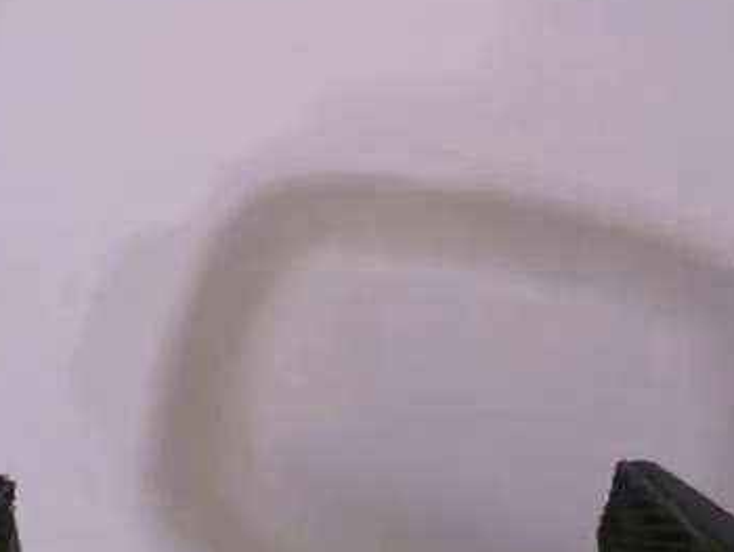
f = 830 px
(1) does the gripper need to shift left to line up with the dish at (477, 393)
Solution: nope
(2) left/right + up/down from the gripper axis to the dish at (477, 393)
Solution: right 5.4 cm; down 10.0 cm
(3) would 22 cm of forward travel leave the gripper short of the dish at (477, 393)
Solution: nope
